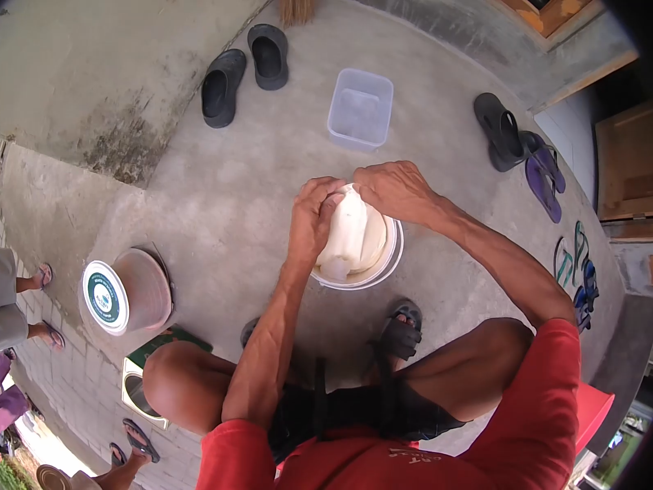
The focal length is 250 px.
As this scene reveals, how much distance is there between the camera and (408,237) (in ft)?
2.083

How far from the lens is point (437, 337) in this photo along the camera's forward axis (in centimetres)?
64.3

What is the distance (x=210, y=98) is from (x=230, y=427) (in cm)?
70.3

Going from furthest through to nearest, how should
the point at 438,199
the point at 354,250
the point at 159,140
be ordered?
the point at 159,140, the point at 354,250, the point at 438,199

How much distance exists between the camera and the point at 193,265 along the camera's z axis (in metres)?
0.598

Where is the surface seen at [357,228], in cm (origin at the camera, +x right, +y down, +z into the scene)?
(5.2, -2.6, 41.2)

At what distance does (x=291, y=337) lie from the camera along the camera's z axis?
32.8 centimetres

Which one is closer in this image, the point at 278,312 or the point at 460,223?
the point at 460,223

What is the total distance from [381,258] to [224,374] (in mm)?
346

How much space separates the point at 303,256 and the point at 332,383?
0.495 meters

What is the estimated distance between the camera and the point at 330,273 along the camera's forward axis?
17.13 inches

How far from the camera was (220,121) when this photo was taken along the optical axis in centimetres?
54.5

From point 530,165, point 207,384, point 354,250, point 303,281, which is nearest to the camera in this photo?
point 207,384

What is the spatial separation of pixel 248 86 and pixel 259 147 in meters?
0.196

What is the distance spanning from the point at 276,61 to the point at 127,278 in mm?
665

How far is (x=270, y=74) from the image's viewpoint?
532mm

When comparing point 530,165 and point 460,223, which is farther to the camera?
point 530,165

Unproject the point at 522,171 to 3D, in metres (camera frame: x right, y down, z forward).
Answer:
(0.668, -0.248, 0.632)

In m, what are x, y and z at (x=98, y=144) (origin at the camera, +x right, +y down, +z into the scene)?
(-0.447, -0.207, 0.315)

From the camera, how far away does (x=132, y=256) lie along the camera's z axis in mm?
522

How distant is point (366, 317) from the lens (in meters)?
0.619

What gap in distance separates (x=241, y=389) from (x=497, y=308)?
2.492 ft

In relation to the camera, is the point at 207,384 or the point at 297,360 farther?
the point at 297,360
